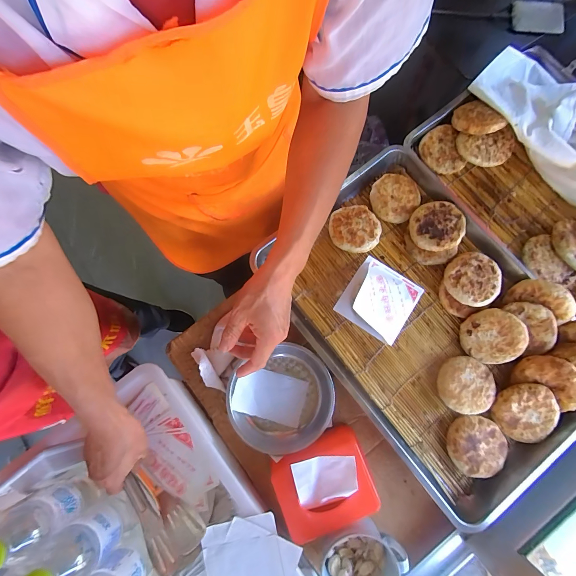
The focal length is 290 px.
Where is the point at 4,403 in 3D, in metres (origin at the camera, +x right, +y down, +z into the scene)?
(-0.484, 0.198, 0.499)

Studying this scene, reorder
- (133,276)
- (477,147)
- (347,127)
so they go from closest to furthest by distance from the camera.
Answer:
(347,127)
(477,147)
(133,276)

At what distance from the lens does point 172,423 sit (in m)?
0.460

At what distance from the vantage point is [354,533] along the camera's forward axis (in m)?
0.445

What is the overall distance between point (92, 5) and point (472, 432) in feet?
2.087

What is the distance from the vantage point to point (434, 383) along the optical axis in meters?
0.509

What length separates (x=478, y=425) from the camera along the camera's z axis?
18.66 inches

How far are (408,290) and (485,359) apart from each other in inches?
6.68

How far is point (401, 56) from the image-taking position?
290 mm

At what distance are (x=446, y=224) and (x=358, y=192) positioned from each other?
0.565 feet

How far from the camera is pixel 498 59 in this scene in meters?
0.559

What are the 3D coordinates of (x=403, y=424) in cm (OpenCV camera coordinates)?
(19.7, 23.2, 49.6)

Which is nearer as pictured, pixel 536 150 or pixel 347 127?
pixel 347 127

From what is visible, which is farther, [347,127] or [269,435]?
[269,435]

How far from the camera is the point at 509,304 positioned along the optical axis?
0.492m

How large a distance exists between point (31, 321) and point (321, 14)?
15.55 inches

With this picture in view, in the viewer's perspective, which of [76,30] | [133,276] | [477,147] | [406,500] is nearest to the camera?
[76,30]

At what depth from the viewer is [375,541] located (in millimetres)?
437

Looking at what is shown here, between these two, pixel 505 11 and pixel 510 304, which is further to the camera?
pixel 505 11

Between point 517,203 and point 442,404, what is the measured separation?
0.398 meters

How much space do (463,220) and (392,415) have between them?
36.2cm

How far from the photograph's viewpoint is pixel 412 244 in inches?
21.62

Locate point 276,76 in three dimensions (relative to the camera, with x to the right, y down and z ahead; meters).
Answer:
(-0.010, -0.183, 0.252)
